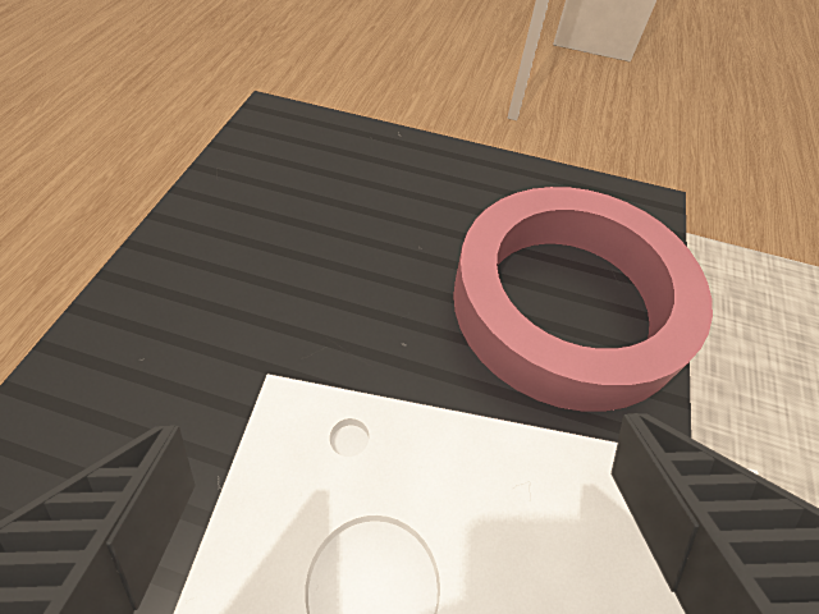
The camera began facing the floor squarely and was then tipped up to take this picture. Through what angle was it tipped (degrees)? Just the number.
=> 35
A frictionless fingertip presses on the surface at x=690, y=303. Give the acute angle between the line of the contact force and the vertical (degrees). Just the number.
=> 0
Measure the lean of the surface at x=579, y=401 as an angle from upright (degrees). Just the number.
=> 0
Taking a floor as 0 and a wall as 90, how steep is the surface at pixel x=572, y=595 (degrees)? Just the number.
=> 0
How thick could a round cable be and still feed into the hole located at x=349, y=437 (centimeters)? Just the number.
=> 1.4
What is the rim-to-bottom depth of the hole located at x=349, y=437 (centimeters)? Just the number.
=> 0.7
